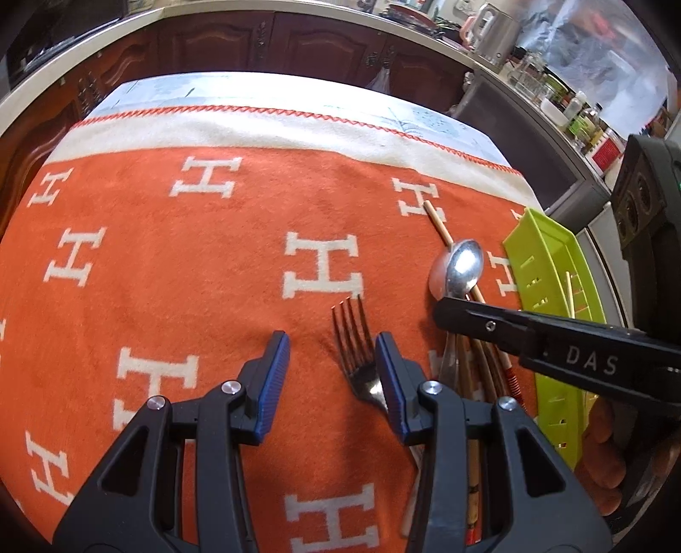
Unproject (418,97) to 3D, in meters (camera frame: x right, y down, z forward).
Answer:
(0.324, -0.653, 0.812)

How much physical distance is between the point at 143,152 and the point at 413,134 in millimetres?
299

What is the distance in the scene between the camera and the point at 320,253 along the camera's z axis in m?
0.160

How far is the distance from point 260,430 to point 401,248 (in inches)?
5.78

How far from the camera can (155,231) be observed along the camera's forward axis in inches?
5.39

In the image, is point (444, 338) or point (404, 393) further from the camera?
point (444, 338)

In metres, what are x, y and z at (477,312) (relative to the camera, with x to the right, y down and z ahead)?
(0.073, 0.022, 0.117)

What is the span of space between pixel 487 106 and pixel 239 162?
93.0 cm

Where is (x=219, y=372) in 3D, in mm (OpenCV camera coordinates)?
(-55, 51, 112)

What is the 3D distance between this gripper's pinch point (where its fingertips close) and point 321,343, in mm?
8

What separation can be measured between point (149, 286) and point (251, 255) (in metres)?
0.064

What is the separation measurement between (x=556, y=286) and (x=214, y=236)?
0.827 feet

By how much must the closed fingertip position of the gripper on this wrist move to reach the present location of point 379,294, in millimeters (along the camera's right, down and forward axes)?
(28, -19, 26)

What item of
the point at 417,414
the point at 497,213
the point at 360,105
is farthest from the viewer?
the point at 360,105

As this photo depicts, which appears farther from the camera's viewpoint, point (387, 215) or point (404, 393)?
point (387, 215)

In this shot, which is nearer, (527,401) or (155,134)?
(527,401)

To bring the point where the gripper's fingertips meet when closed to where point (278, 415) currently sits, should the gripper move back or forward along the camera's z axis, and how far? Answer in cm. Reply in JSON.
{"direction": "back", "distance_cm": 2.1}

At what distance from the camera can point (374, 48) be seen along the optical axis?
62.7 cm

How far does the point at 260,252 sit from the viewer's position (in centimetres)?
15.0

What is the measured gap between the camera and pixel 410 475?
0.344 feet

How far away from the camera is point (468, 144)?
1.116 ft

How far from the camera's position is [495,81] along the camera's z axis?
23.33 inches

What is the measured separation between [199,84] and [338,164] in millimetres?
241

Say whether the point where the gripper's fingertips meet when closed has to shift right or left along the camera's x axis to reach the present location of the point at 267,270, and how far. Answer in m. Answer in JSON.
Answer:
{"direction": "left", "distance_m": 0.037}

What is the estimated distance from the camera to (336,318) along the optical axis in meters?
0.142

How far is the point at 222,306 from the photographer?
0.128 m

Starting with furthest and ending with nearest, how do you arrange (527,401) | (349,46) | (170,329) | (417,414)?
(349,46), (527,401), (170,329), (417,414)
